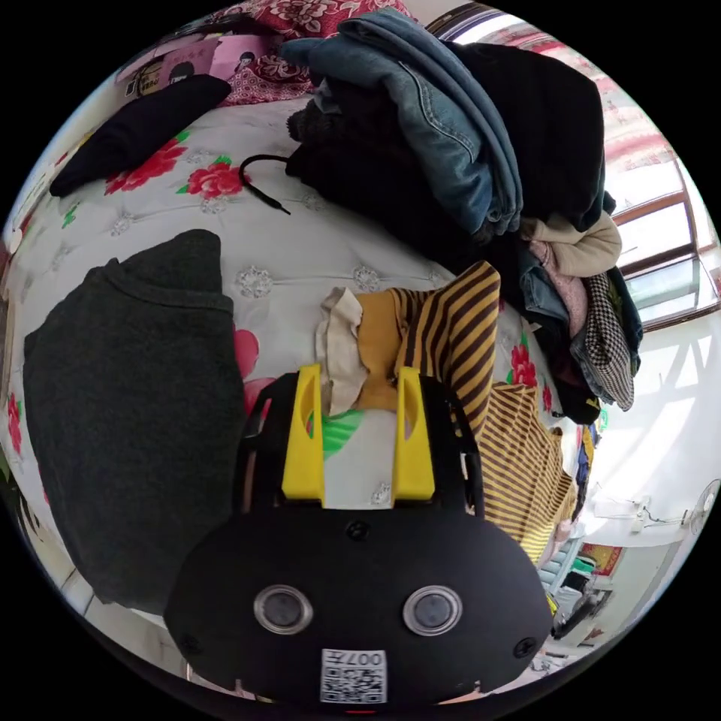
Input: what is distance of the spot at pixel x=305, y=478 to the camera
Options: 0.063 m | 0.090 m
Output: 0.063 m
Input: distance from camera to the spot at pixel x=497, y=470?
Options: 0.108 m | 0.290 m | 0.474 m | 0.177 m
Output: 0.290 m
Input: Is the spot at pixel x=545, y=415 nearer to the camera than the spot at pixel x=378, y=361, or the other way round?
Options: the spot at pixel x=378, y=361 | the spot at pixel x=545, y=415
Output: the spot at pixel x=378, y=361
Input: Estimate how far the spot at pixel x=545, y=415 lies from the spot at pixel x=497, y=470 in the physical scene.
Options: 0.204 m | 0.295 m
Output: 0.295 m
